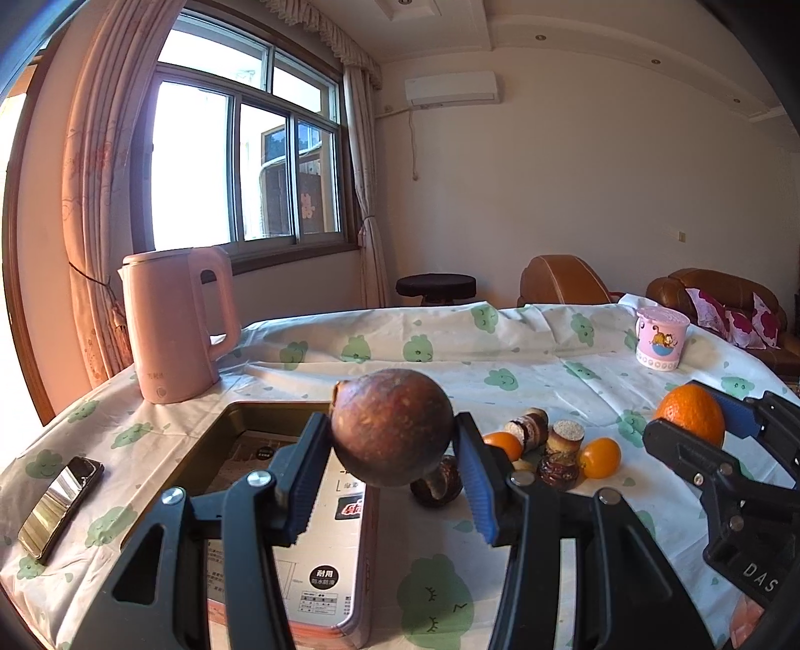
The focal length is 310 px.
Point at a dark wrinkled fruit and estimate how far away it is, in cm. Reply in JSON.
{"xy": [438, 485], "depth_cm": 12.4}
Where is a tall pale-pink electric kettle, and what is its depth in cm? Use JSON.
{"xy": [175, 325], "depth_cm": 34.6}
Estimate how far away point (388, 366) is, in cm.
42.5
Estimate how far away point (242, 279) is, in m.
1.336
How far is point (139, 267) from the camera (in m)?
0.295
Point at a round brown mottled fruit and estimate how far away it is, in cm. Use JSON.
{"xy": [393, 433], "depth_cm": 9.7}
